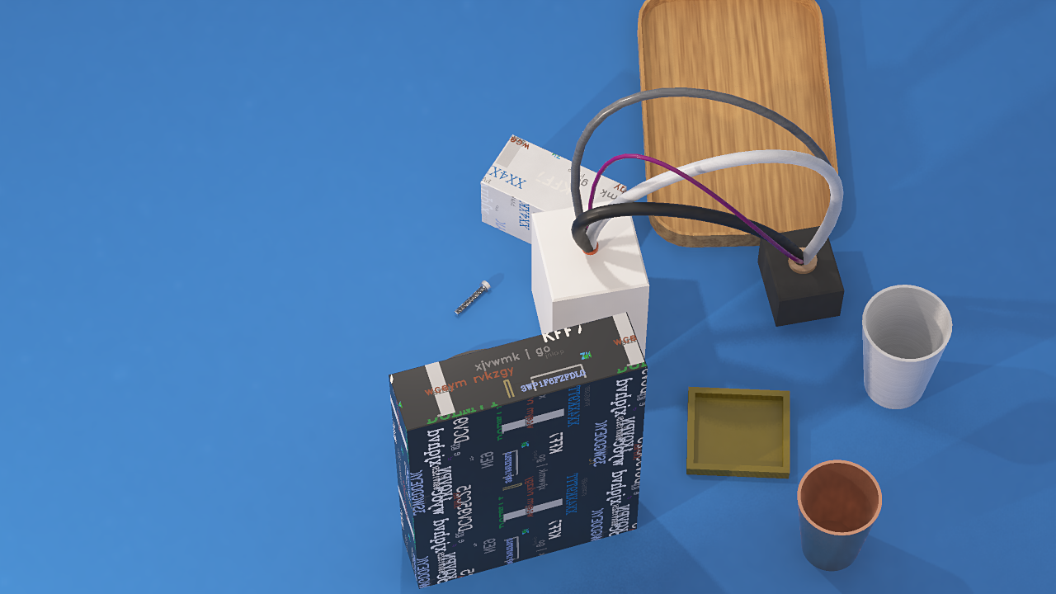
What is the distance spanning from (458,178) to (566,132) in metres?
0.122

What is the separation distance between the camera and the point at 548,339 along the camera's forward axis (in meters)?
2.441

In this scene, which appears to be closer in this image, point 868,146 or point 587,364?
point 587,364

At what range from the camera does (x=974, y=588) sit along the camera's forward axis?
2.655 meters

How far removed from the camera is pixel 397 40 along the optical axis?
2978 millimetres

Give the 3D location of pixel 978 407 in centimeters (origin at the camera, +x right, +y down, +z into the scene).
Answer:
(42.8, 10.6, 275.3)

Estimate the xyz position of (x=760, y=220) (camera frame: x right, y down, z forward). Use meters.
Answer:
(0.229, -0.075, 2.860)

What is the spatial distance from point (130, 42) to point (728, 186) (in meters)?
0.634

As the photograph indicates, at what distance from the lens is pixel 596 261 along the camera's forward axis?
8.769 feet

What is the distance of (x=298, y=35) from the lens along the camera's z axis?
298.2 cm

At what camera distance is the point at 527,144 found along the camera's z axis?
282.4 centimetres

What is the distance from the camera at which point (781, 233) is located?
2.796m

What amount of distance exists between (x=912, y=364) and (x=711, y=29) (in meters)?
0.497

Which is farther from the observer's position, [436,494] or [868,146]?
[868,146]

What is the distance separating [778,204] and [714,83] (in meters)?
0.157

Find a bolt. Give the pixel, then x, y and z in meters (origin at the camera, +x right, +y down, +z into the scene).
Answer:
[473, 297], at (-0.052, 0.000, 2.809)

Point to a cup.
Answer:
(836,512)

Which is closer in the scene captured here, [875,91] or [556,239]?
[556,239]

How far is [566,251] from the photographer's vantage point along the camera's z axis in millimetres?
2679
